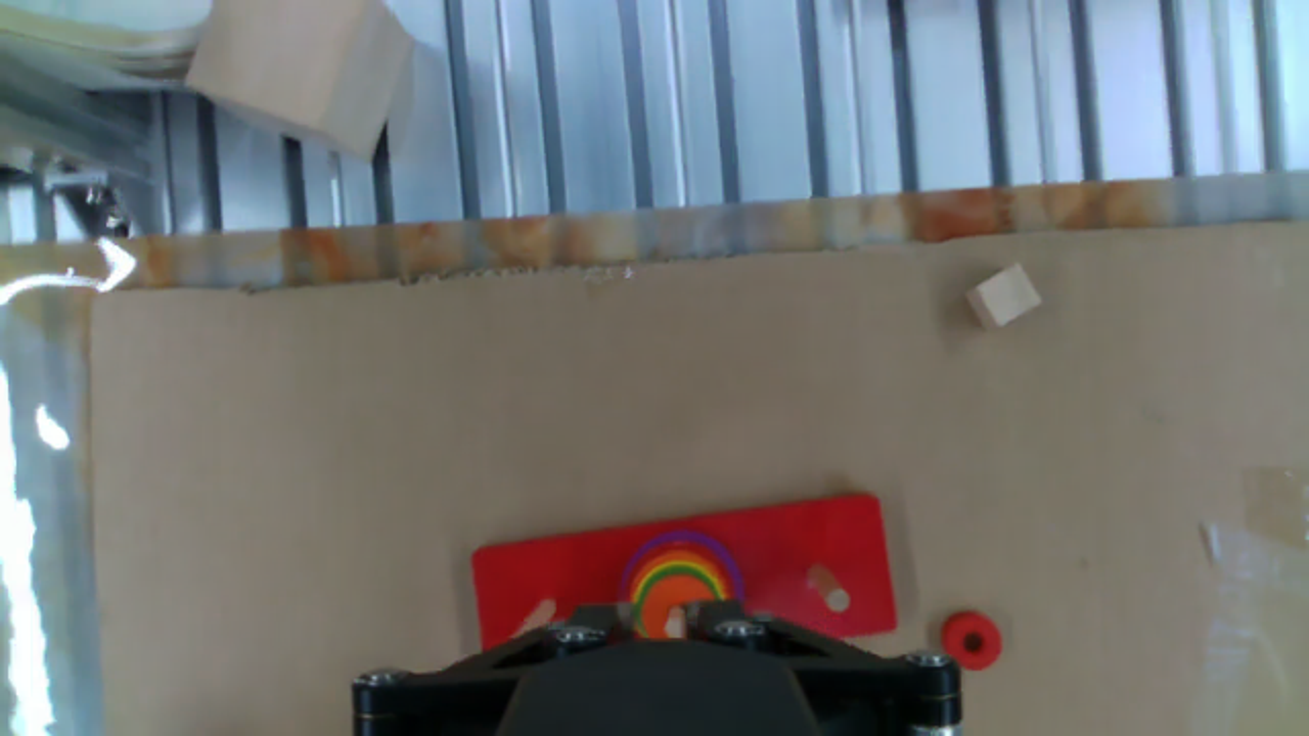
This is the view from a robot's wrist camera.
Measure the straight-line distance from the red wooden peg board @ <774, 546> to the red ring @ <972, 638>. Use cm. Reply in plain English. 9.6 cm or so.
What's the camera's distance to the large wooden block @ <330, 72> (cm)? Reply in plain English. It's roughly 37.5 cm from the lens.
